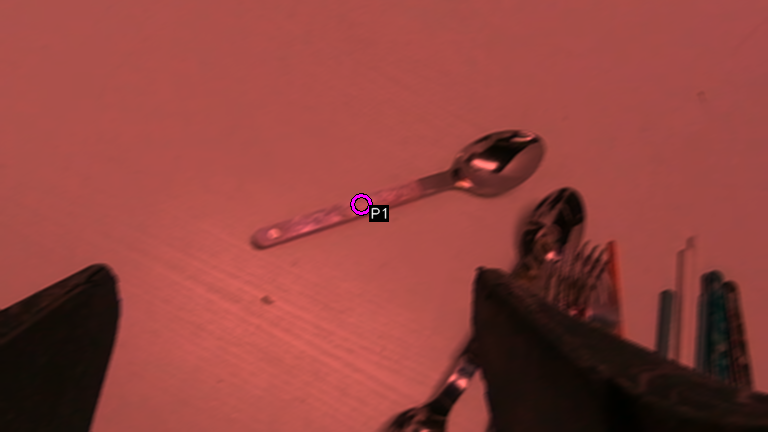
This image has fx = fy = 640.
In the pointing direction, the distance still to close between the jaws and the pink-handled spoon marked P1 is 18 cm.
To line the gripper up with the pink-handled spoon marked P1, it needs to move 3 cm right.
